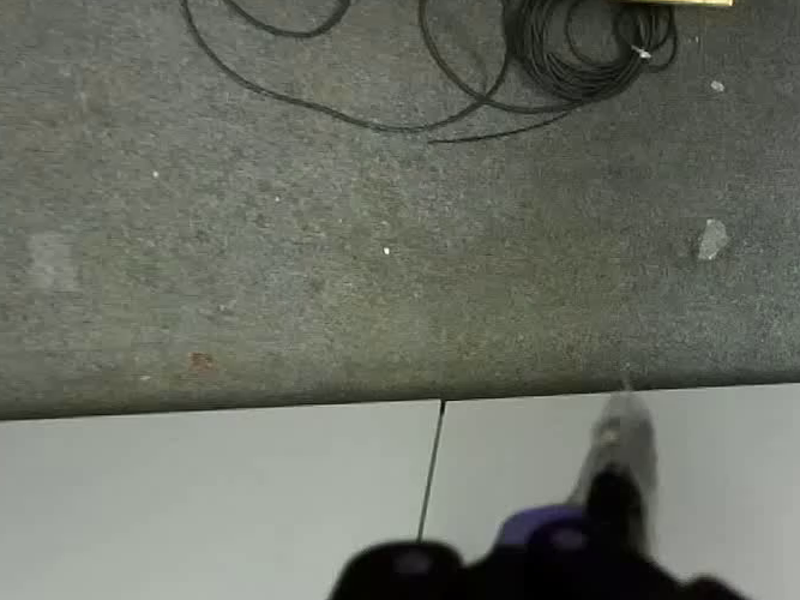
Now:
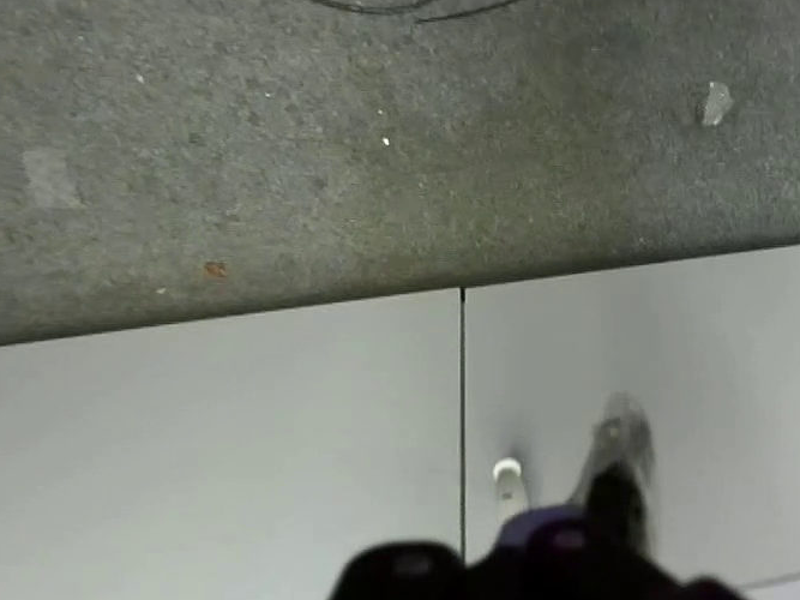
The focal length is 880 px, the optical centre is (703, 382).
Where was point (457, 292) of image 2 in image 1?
[438, 403]
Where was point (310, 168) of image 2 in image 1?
[308, 271]
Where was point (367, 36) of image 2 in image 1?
[380, 152]
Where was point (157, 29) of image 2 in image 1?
[179, 130]
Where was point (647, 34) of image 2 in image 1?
[650, 170]
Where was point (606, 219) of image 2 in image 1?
[595, 341]
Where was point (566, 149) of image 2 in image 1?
[562, 271]
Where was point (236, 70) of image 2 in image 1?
[250, 173]
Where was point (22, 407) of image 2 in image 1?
out of view
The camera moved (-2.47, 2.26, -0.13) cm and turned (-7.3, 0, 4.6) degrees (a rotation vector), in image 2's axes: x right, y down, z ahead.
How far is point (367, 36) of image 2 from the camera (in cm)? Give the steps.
In image 1: (380, 152)
Lens distortion: small
Without the rotation = (380, 152) rotated by (7.3, 0, -4.6) degrees = (344, 56)
Parallax in x = 344 − 367 = -23 px
Pixels from centre = 344 − 703 = -359 px
Depth = (focal length × move right − pixels from centre × move ahead) ÷ parallax = (880 × (-2.47) − (-359) × (-0.13)) ÷ (-23) = (-2173.6 − 46.67) ÷ (-23) = -2220.27 ÷ (-23) = 96.5 cm
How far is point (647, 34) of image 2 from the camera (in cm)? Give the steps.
In image 1: (650, 170)
Lens distortion: small
Without the rotation = (650, 170) rotated by (7.3, 0, -4.6) degrees = (626, 52)
Parallax in x = 626 − 647 = -21 px
Pixels from centre = 626 − 703 = -77 px
Depth = (focal length × move right − pixels from centre × move ahead) ÷ parallax = (880 × (-2.47) − (-77) × (-0.13)) ÷ (-21) = (-2173.6 − 10.01) ÷ (-21) = -2183.61 ÷ (-21) = 104.0 cm
